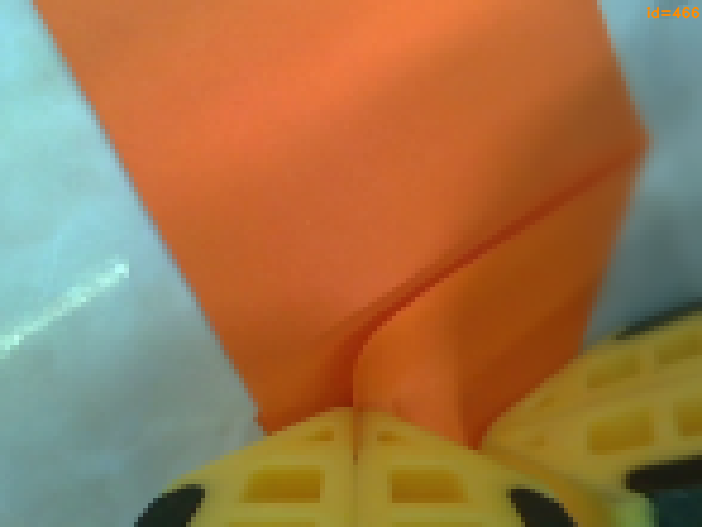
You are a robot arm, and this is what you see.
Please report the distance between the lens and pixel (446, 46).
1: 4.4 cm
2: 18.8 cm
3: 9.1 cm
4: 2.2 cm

3

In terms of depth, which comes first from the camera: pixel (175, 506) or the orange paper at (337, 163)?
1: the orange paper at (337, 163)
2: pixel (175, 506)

2

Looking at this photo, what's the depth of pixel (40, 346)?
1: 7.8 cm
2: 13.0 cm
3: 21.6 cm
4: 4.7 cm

1

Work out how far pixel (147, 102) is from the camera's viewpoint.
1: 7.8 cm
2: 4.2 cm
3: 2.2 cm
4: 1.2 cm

1

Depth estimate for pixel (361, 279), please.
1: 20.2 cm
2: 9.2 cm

2

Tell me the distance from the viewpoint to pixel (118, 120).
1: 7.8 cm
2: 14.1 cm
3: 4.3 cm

1

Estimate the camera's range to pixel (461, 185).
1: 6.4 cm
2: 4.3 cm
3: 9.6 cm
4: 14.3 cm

3

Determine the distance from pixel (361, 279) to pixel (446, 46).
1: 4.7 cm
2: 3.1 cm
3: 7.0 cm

1

